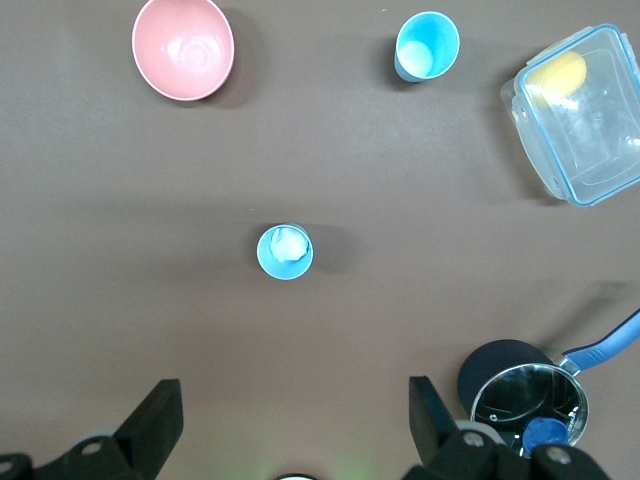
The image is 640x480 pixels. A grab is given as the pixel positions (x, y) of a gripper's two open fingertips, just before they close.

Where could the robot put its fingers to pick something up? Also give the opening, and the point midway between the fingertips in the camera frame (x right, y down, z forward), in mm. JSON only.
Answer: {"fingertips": [[294, 250], [313, 277]], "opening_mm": 51, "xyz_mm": [-27, 34, 578]}

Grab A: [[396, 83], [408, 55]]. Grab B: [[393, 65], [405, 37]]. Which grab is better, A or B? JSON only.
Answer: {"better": "A", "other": "blocked"}

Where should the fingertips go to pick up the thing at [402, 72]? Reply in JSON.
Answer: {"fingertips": [[394, 77], [409, 62]]}

